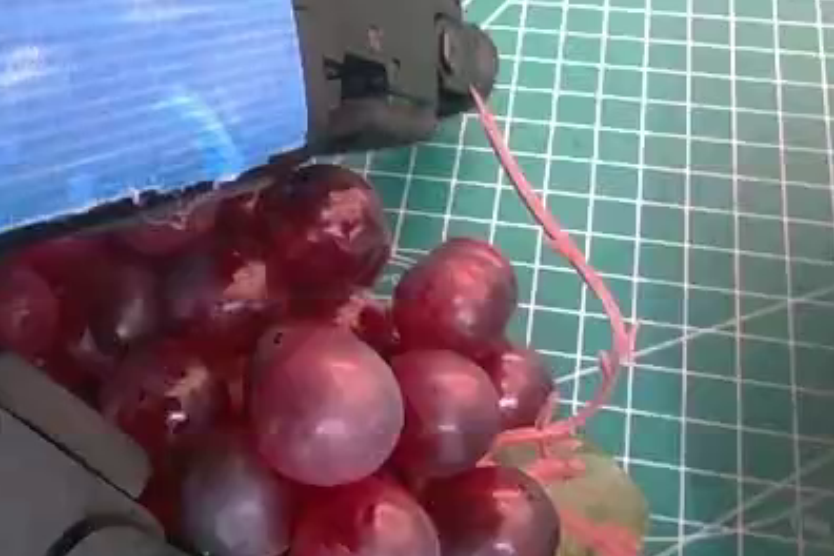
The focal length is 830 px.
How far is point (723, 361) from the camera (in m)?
0.157
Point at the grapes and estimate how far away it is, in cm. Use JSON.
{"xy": [329, 428], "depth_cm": 10.2}
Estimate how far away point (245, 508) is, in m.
0.108
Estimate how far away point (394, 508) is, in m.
0.108
